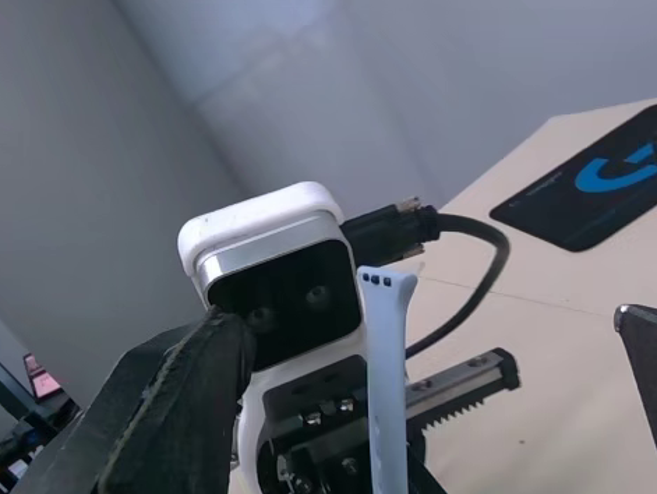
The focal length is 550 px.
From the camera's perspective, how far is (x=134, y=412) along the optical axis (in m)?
0.065

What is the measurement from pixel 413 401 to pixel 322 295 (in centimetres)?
4.3

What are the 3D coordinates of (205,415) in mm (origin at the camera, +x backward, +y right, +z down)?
(-77, -17, 24)

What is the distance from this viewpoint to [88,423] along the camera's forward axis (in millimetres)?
64

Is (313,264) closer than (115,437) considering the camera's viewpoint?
No

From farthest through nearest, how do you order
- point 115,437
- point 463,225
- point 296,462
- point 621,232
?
point 621,232, point 463,225, point 296,462, point 115,437

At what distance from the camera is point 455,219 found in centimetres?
19.5

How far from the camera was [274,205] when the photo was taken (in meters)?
0.159

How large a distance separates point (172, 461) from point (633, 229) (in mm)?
492

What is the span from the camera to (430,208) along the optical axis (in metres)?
0.178

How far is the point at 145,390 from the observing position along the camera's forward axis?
0.227ft

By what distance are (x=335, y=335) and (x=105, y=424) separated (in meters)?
0.113

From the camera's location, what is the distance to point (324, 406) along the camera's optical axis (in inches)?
6.35

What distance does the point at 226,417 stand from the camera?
0.087 metres

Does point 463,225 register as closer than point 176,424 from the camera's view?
No

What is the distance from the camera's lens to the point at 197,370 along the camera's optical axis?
3.04 inches

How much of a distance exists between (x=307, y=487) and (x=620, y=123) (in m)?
0.707

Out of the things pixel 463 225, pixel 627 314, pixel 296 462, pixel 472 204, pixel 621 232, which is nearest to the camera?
pixel 627 314

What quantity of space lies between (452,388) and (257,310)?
64mm

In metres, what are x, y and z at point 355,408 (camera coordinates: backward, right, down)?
(-0.159, 0.008, 0.047)

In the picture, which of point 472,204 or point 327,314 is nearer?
point 327,314

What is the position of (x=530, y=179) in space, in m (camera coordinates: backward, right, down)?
(-0.698, 0.261, -0.087)
